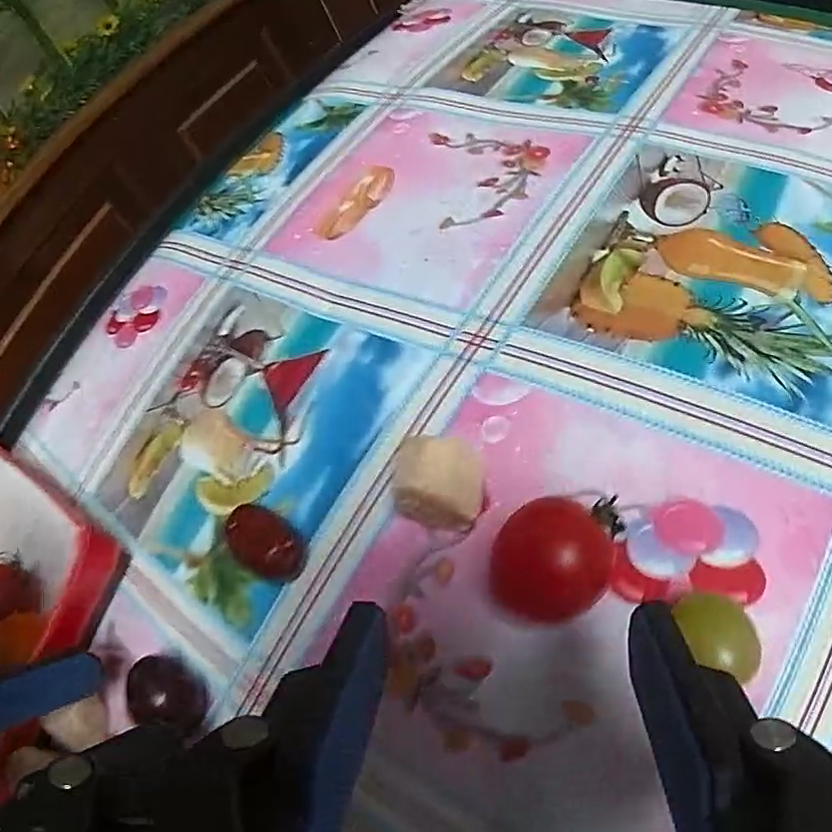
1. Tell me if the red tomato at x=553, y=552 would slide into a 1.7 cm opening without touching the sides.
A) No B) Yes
A
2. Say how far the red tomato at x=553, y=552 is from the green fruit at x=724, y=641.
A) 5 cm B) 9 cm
A
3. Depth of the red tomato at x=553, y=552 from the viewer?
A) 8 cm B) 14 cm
B
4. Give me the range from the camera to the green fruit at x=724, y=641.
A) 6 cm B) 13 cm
B
